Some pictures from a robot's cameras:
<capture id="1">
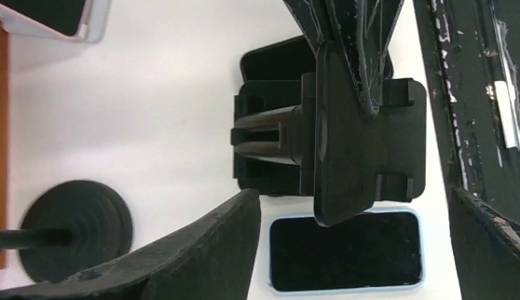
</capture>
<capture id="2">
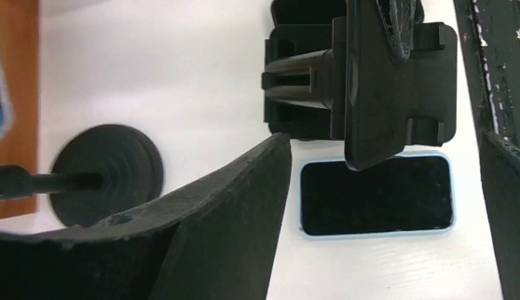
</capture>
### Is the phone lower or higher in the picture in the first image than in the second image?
lower

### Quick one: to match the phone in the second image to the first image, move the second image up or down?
down

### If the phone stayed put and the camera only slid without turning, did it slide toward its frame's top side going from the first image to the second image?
no

